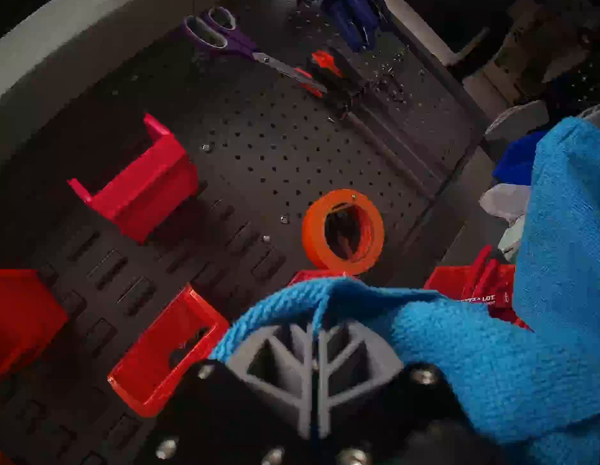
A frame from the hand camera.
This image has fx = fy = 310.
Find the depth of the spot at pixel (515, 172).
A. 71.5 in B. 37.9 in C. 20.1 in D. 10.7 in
C. 20.1 in

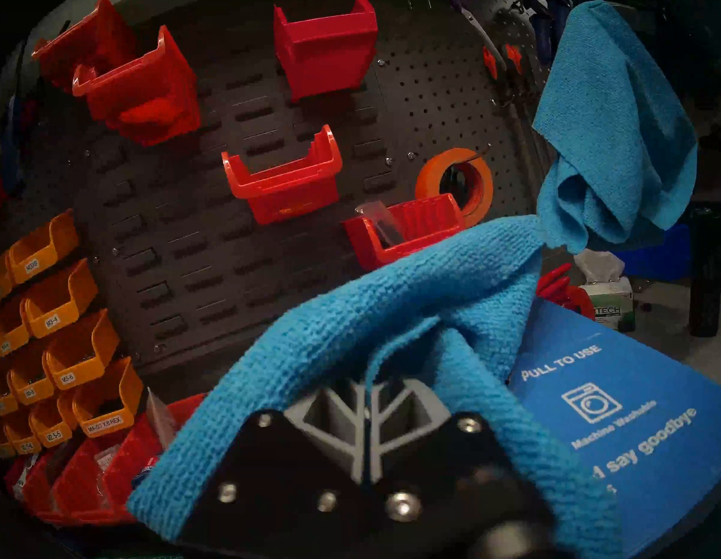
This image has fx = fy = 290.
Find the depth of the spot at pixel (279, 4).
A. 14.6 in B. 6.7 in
A. 14.6 in

